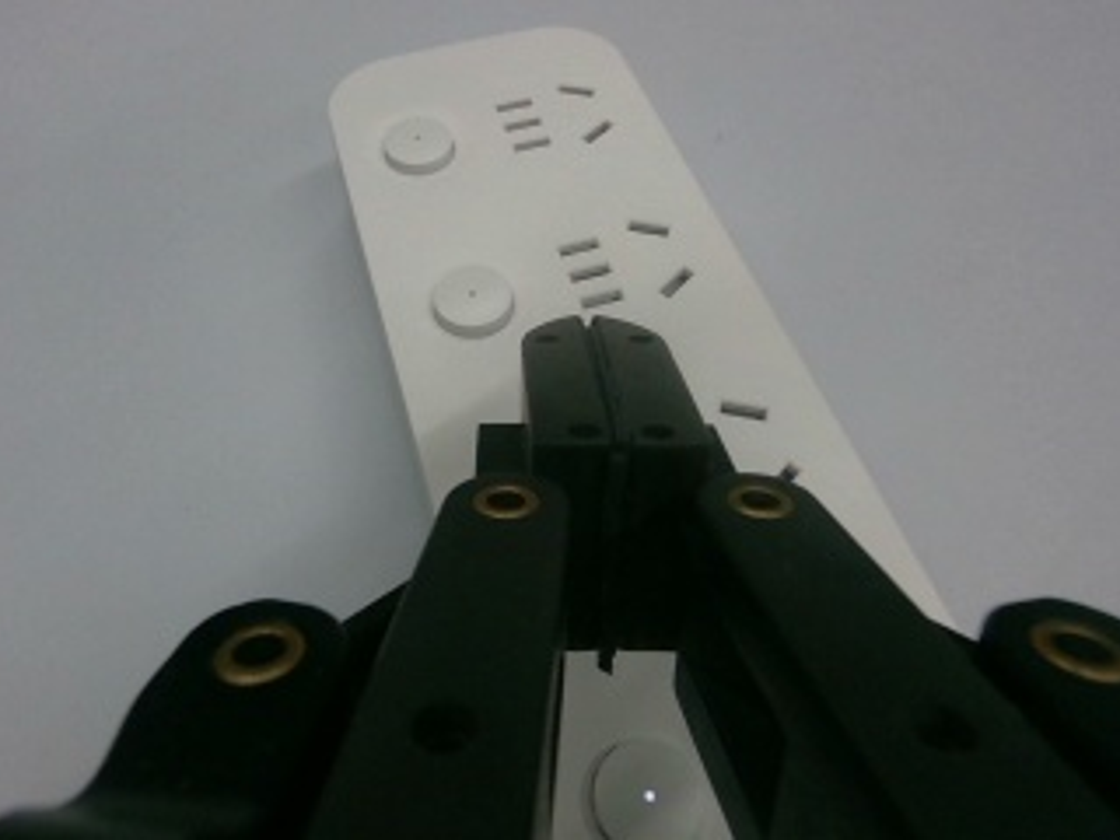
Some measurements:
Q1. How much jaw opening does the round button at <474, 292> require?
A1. 0.6 inches

